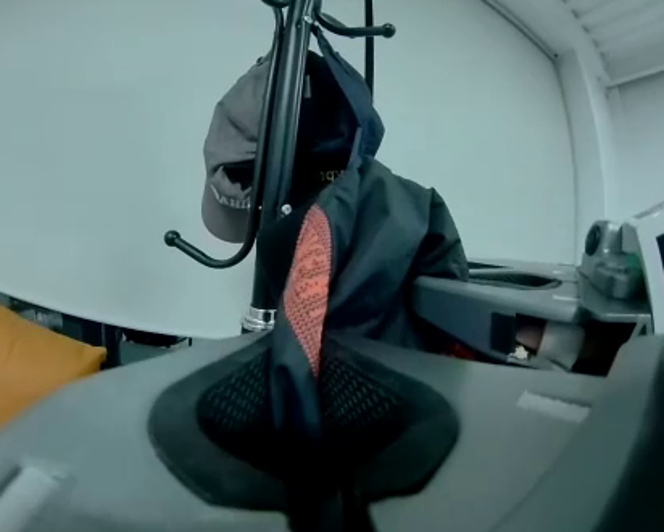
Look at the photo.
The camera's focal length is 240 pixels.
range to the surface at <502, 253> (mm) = 959
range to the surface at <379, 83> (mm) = 663
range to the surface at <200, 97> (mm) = 488
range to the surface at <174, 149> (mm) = 493
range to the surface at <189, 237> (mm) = 550
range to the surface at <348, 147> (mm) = 253
